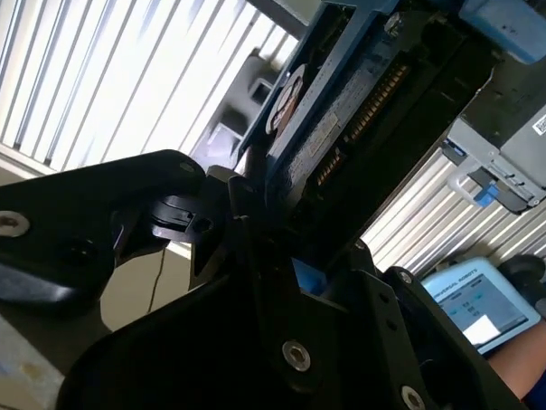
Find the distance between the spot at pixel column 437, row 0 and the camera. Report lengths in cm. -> Approximately 9.4 centimetres
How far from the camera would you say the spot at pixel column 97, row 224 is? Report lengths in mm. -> Approximately 77 millimetres
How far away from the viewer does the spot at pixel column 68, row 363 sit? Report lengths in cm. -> Approximately 6.0 centimetres
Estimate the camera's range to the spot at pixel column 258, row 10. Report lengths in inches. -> Approximately 15.3 inches
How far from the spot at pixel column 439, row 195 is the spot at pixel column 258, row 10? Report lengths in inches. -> Approximately 13.6 inches
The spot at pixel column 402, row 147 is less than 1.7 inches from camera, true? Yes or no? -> No
